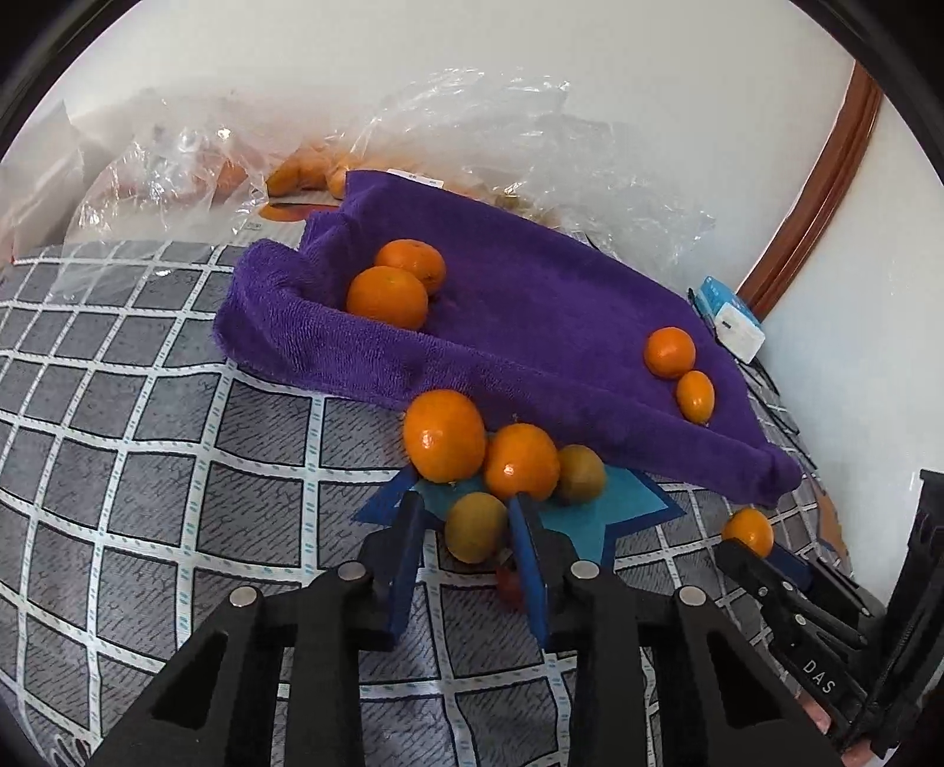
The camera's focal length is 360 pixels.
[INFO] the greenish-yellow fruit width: 2.0 centimeters.
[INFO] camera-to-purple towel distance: 22.6 centimeters.
